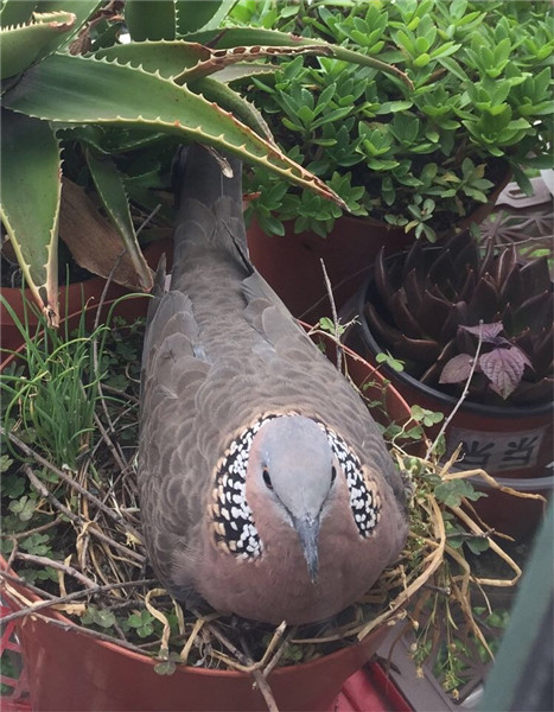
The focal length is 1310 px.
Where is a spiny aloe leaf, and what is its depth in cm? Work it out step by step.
Position in the image: (153, 114)
Opposite edges: (25, 74), (343, 202)
Apparent size = √((343 − 25)² + (202 − 74)²) = 343 px
Actual size ≈ 18.5 cm
Depth = focal length × actual size / apparent size = 1310 × 18.5 / 343 = 70.7 cm
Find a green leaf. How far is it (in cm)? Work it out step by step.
Position in the image: (288, 39)
Opposite edges: (191, 35), (409, 80)
Apparent size = √((409 − 191)² + (80 − 35)²) = 223 px
Actual size ≈ 13.3 cm
Depth = focal length × actual size / apparent size = 1310 × 13.3 / 223 = 78.1 cm
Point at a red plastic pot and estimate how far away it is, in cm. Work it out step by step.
Position in the image: (336, 254)
Opposite edges: (267, 278), (507, 183)
Apparent size = √((507 − 267)² + (278 − 183)²) = 258 px
Actual size ≈ 18.2 cm
Depth = focal length × actual size / apparent size = 1310 × 18.2 / 258 = 92.4 cm
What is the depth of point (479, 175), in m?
0.871
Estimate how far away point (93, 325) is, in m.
0.788
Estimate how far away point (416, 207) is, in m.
0.857
